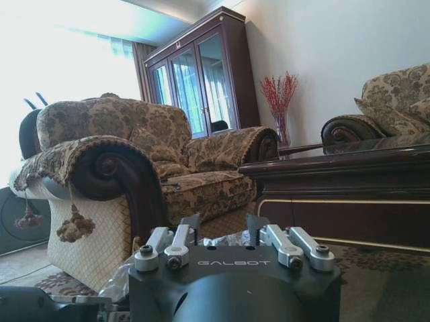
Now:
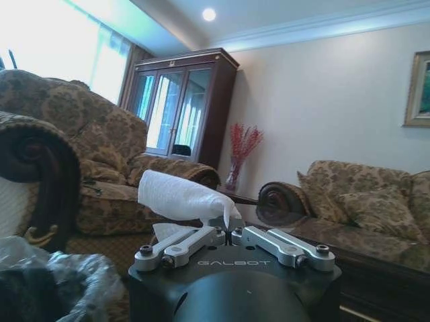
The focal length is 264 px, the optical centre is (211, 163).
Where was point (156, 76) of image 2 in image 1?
[167, 64]
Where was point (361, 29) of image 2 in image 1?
out of view
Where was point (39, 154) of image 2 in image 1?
[115, 168]
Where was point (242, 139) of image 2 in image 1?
[277, 90]
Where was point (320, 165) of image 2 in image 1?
[374, 83]
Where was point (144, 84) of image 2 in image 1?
[159, 78]
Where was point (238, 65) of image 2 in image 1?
[244, 17]
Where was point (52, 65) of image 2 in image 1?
[72, 93]
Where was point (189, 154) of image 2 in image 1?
[227, 127]
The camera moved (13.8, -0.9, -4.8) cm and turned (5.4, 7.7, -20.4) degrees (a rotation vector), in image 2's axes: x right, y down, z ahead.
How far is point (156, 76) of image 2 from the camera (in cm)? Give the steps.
In image 1: (167, 64)
Lens distortion: small
With the camera's turn undone = (167, 64) rotated by (-5.4, -7.7, 20.4) degrees = (165, 74)
Parallax in x = 165 - 156 = 9 px, too small to triangulate
Depth ≈ 341.6 cm
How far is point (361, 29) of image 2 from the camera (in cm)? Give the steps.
In image 1: out of view, so can't triangulate
Depth ≈ 242.2 cm
